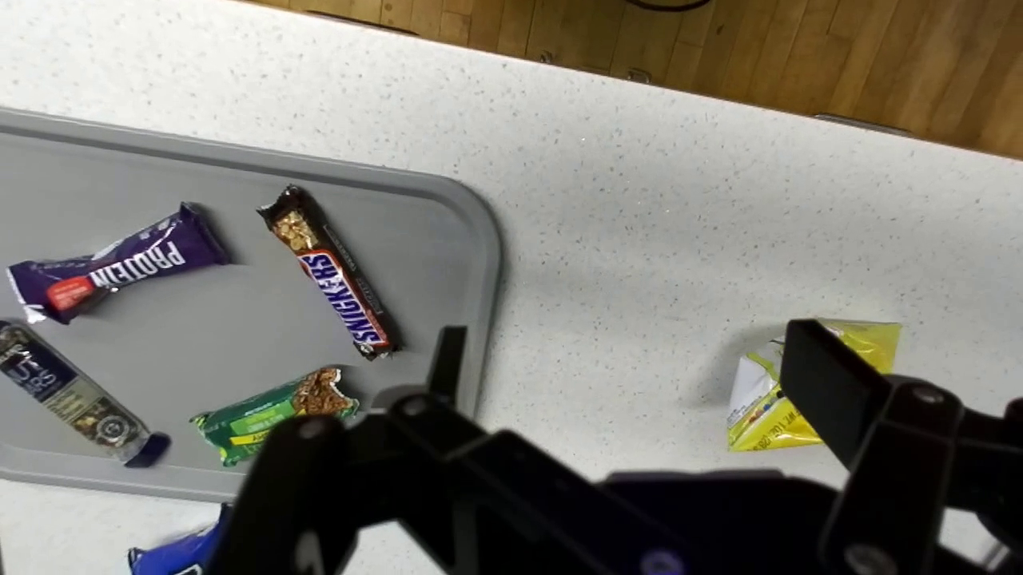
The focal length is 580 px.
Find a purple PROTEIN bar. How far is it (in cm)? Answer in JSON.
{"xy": [58, 286], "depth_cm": 38.8}
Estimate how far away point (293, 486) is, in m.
0.090
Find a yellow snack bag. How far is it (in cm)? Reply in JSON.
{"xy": [769, 426], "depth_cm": 38.6}
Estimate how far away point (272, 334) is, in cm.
44.2
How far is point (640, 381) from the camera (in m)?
0.468
